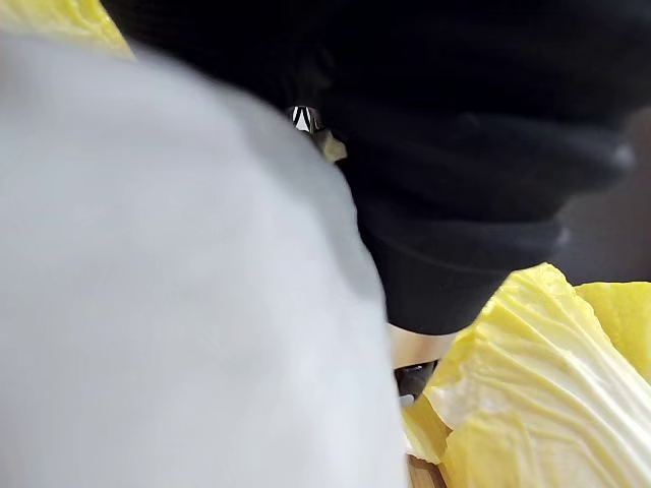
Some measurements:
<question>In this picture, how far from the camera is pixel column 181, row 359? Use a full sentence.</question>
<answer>The distance between the lens and pixel column 181, row 359 is 0.070 m.</answer>
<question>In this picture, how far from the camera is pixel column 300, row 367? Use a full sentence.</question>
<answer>The distance between the lens and pixel column 300, row 367 is 0.083 m.</answer>
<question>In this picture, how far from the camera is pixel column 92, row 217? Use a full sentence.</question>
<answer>The distance between the lens and pixel column 92, row 217 is 0.075 m.</answer>
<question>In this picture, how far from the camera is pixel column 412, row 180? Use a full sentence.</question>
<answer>The distance between the lens and pixel column 412, row 180 is 0.068 m.</answer>
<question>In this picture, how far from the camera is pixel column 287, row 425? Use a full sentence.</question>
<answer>The distance between the lens and pixel column 287, row 425 is 0.071 m.</answer>
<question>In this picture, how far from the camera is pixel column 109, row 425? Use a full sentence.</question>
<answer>The distance between the lens and pixel column 109, row 425 is 0.060 m.</answer>
